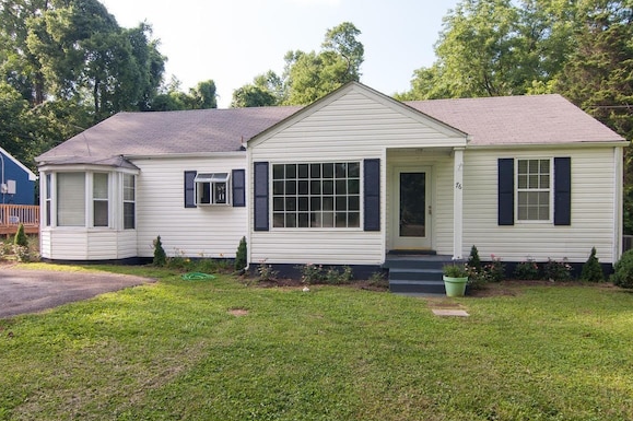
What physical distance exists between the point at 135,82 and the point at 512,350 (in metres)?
27.8

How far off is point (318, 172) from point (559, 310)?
201 inches

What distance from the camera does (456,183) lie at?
8.25 meters

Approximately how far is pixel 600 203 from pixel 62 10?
28.8 metres

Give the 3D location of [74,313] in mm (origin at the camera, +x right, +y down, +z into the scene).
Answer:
(-3326, 1414, 5513)

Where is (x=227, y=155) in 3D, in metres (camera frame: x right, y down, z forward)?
(-2.34, -1.45, 10.50)

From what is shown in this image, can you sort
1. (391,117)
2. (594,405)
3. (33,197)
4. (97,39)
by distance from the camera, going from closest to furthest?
1. (594,405)
2. (391,117)
3. (33,197)
4. (97,39)

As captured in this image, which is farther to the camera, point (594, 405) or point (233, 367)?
point (233, 367)

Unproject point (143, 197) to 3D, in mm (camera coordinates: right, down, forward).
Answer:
(-4782, -366, 11039)

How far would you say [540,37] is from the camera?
22.9 metres

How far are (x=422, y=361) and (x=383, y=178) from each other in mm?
4992

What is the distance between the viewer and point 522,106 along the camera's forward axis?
36.1 feet

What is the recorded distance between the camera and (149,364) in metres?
3.80

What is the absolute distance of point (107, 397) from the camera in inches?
124

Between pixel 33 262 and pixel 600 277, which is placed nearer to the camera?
pixel 600 277

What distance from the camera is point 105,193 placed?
10442mm

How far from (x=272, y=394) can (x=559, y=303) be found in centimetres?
547

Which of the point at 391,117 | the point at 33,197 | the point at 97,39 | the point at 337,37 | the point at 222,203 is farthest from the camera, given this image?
the point at 337,37

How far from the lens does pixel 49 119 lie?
24.0 metres

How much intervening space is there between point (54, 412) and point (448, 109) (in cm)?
1132

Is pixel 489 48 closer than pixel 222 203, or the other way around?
pixel 222 203

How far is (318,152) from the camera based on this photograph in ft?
28.4

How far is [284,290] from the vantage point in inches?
302
